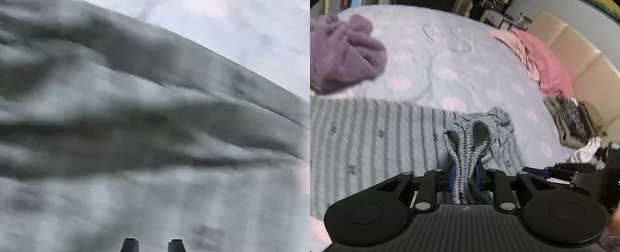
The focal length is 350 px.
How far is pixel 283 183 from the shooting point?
26.5 centimetres

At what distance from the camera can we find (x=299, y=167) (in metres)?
0.275

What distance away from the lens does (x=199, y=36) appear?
38.6 centimetres

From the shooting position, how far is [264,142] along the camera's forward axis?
0.280m

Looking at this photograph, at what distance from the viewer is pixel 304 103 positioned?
0.325 meters

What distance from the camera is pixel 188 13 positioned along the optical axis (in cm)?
41.8

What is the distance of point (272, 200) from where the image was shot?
0.837 ft

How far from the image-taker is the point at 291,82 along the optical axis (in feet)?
1.127
